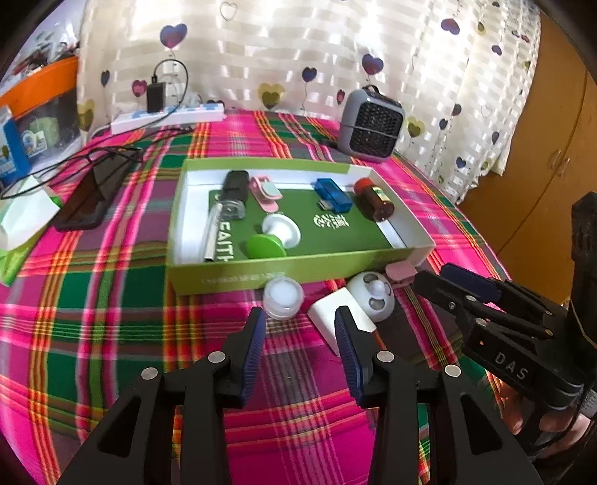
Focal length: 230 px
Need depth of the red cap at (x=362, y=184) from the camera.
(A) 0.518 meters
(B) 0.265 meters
(B) 0.265 meters

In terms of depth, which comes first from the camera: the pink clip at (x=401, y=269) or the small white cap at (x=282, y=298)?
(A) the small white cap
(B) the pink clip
(A) the small white cap

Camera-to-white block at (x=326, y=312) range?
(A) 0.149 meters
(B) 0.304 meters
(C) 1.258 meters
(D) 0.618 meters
(A) 0.149 meters

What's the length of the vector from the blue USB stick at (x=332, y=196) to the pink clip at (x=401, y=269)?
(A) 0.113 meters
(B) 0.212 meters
(A) 0.113 meters

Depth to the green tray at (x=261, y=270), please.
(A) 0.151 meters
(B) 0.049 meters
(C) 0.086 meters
(A) 0.151 meters

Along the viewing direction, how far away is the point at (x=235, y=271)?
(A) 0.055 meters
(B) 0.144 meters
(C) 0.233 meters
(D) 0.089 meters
(B) 0.144 meters

